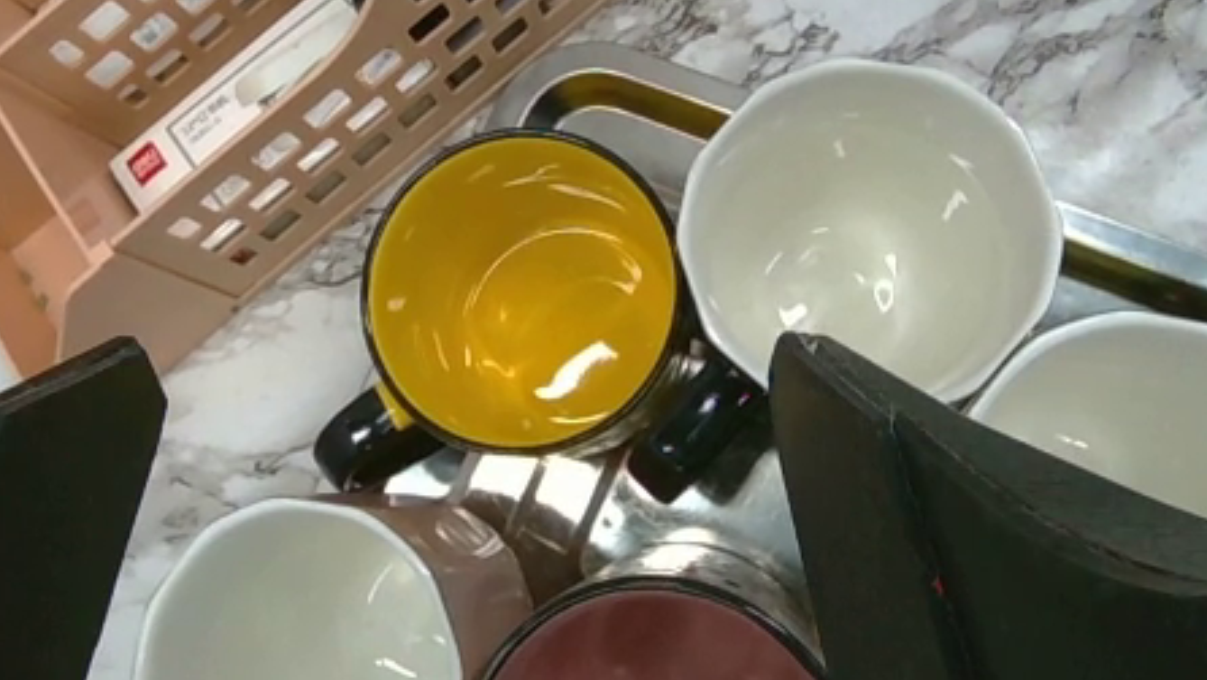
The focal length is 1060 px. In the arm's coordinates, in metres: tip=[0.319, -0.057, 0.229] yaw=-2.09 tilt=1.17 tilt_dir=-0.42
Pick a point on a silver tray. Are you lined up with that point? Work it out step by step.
Silver tray: pixel (572, 518)
Where the gripper would land if lowered straight down: (592, 441)
Offset right in the picture ≈ -0.019 m
Offset up in the picture ≈ -0.017 m
Picture right, in the arm's axes = (cos(yaw), sin(yaw)) = (cos(-2.09), sin(-2.09)) = (-0.496, -0.868)
Picture up, in the arm's axes = (-sin(yaw), cos(yaw)) = (0.868, -0.496)
Move = offset right * picture right + offset up * picture up = -0.019 * (-0.496, -0.868) + (-0.017) * (0.868, -0.496) = (-0.005, 0.025) m
Goal = tip + move = (0.319, -0.057) + (-0.005, 0.025) = (0.314, -0.032) m
Length of the move = sqrt((-0.005)^2 + 0.025^2) = 0.025 m
Lined up (within 0.02 m)? 0.025 >= 0.02, so no
